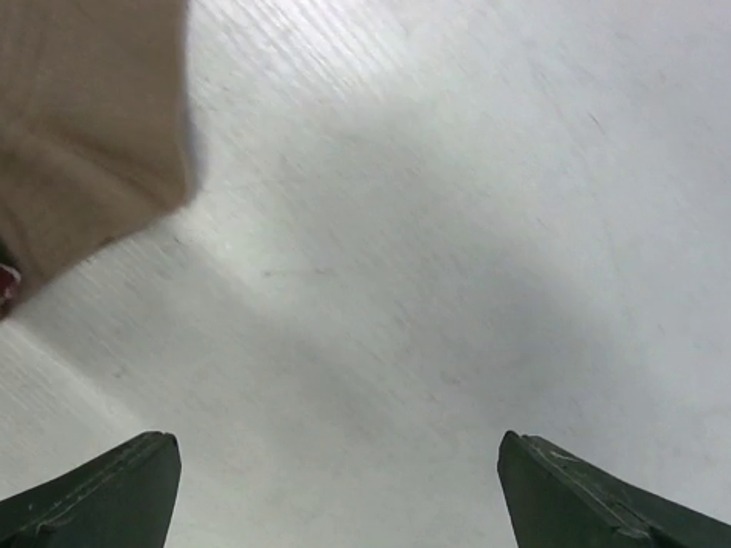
[INFO] the tan-brown knit sock left/right of gripper: left
[INFO] the tan-brown knit sock along-axis offset from the jaw tips (centimetres): 10.0
